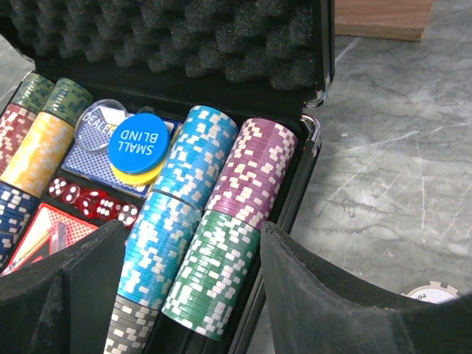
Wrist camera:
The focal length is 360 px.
> Compute the lateral displacement of the dice at pixel (x=129, y=211) from the center of the fingertips.
a) right by 4.9 centimetres
b) left by 4.9 centimetres
b)
> How far is the dice at pixel (x=129, y=211) beyond where the jaws currently end, along the gripper axis?
a) 7.1 centimetres
b) 14.7 centimetres
a)
> Checking: how far is the DEALER disc at pixel (x=430, y=292) from my camera right now?
a) 20.1 centimetres
b) 11.5 centimetres
a)
> In which lateral direction, left or right, does the blue disc at pixel (x=138, y=142) sit relative to the gripper?
a) left
b) right
a)
